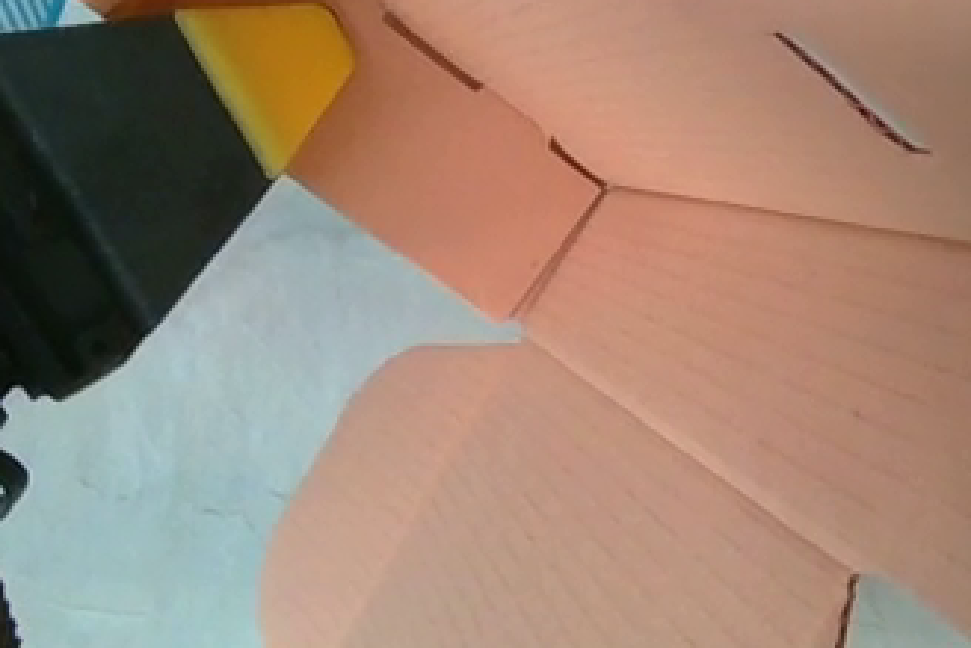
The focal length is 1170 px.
| gripper lateral delta to the paper box @ [800, 332] | 3 centimetres right |
| the paper box @ [800, 332] approach depth from the fingertips | 7 centimetres |
